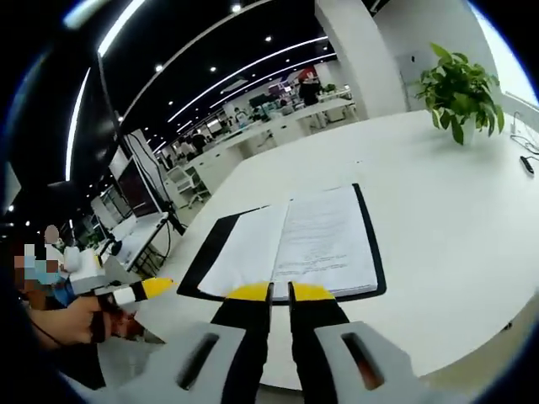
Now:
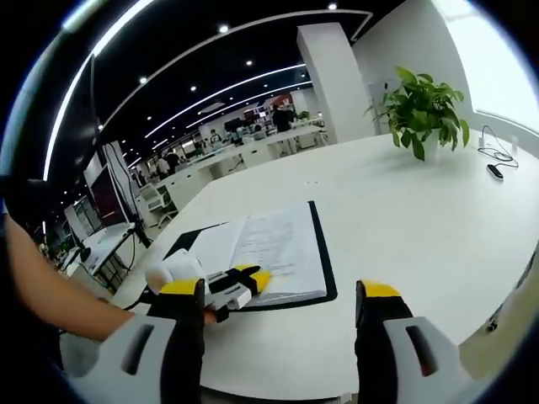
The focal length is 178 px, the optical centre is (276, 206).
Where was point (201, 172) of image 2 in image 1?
[230, 151]
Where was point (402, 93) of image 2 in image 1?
[439, 72]
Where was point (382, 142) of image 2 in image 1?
[418, 121]
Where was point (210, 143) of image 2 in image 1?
[235, 121]
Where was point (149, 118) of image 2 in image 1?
[170, 102]
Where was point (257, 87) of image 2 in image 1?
[279, 62]
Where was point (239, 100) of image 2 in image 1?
[262, 76]
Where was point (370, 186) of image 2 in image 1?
[413, 169]
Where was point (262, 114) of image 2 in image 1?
[287, 89]
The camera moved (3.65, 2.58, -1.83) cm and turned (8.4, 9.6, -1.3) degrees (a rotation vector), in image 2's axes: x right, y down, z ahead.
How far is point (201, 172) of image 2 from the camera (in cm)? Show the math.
Same point in image 1: (230, 151)
Lens distortion: too large to triangulate
Depth by eye ≈ 267.8 cm
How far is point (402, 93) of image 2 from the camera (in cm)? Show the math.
Same point in image 1: (439, 72)
Lens distortion: too large to triangulate
Depth by eye ≈ 43.2 cm
